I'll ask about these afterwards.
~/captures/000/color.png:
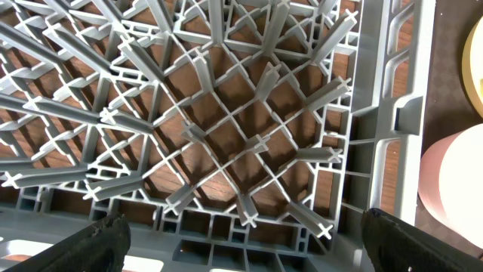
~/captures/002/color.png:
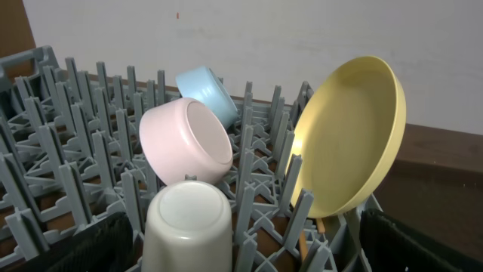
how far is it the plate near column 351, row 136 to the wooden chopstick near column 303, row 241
~126 mm

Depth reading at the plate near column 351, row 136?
~269 mm

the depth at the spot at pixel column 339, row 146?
~284 mm

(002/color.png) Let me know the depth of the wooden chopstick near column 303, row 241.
~263 mm

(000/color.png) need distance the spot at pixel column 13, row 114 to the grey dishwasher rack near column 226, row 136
~223 mm

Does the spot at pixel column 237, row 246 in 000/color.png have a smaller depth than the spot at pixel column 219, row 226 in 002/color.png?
no

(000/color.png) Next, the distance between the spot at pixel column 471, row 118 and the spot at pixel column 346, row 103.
~153 mm

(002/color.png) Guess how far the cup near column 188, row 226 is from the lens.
~157 mm

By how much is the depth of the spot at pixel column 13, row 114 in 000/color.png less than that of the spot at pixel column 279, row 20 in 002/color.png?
269 mm

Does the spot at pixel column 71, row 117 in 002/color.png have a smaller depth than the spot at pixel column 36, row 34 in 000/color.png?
no

